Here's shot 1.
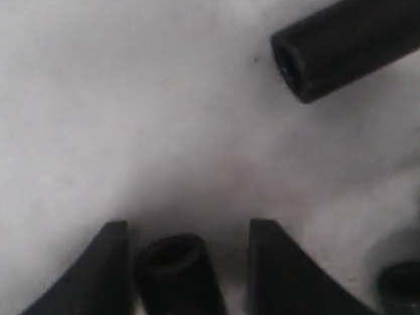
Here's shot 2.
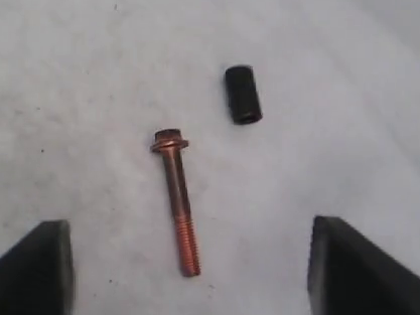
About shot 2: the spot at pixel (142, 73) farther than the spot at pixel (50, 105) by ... 5.3 centimeters
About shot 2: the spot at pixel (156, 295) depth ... 26.3 centimeters
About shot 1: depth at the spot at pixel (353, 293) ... 13.1 centimeters
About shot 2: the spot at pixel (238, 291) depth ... 29.4 centimeters
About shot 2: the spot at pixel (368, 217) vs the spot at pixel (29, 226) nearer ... the spot at pixel (29, 226)
